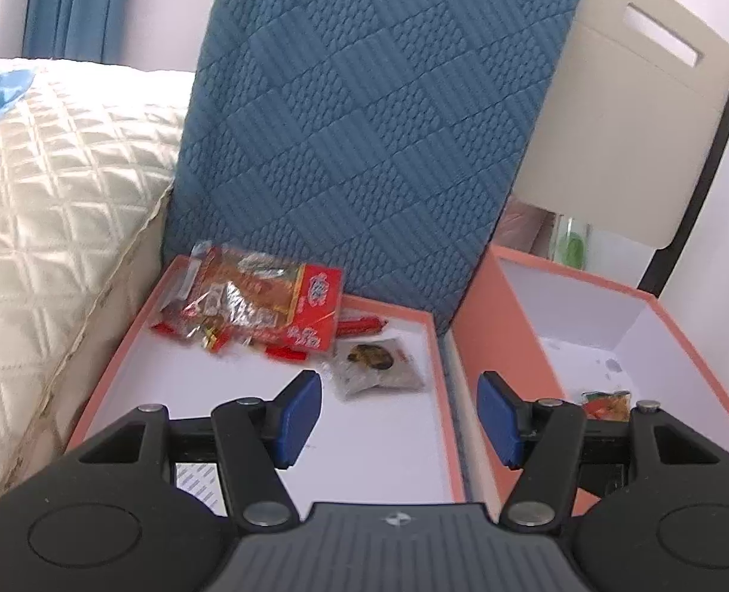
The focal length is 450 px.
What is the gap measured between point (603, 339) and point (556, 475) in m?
0.640

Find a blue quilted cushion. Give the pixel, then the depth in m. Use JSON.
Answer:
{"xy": [377, 111], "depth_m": 0.434}

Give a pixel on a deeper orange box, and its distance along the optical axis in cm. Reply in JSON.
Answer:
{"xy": [695, 361], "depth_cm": 47.5}

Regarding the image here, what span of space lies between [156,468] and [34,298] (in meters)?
0.284

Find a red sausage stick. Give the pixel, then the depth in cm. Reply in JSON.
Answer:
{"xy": [363, 326], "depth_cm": 52.2}

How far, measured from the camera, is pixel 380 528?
0.059 metres

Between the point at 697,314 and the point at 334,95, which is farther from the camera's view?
the point at 697,314

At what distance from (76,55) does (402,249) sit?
7.617ft

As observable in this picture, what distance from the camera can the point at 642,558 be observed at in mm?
46

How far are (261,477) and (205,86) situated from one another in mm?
441

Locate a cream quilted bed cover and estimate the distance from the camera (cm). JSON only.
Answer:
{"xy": [31, 212], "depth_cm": 31.3}

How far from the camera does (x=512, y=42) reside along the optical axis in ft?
1.275

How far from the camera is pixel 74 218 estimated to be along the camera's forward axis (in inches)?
13.29

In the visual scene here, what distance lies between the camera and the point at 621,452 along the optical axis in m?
0.088

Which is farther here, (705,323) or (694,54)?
(705,323)

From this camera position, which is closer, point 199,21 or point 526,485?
point 526,485

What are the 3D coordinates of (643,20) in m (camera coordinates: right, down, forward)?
(0.342, -0.345, 0.416)

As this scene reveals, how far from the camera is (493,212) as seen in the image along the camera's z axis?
48.2 cm

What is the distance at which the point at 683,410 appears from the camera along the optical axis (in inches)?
18.63

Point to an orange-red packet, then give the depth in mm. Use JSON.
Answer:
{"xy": [607, 404], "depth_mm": 489}

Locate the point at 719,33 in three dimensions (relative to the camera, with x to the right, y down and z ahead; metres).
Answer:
(0.740, -0.555, 0.625)

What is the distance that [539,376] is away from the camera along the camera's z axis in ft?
1.190

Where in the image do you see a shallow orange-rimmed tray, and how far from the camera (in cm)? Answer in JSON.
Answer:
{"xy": [121, 356], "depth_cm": 37.7}
